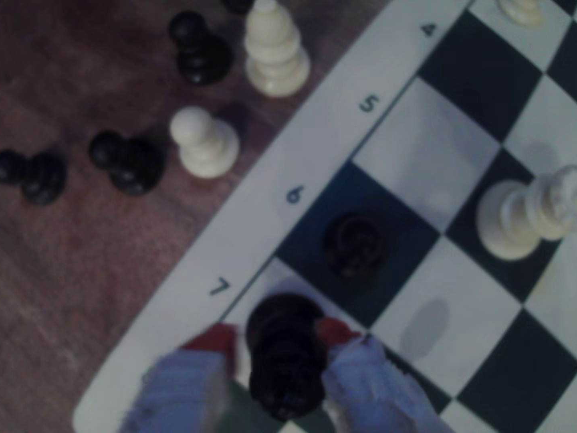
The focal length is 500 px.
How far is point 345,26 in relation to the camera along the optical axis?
0.154m

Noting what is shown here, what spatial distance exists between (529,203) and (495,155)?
0.039 meters

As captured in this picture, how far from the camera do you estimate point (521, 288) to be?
141 millimetres

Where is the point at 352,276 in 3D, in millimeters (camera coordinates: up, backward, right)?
(-17, -140, 18)

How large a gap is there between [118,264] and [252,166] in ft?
0.173

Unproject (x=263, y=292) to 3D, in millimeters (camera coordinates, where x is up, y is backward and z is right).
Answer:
(-22, -146, -7)

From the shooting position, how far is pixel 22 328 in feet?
0.491

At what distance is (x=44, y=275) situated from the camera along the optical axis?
0.151 m

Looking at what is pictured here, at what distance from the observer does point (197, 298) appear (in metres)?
0.147

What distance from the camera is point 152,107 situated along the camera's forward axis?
15.5cm

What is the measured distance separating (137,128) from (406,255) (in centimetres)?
9.5

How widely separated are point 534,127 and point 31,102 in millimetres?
181

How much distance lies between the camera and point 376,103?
15.0 centimetres

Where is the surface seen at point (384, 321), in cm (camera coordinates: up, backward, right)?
(-3.1, -14.3, 2.9)

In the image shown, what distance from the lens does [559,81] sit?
14.7 centimetres

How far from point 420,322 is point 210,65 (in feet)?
0.331

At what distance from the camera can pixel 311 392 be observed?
0.351ft
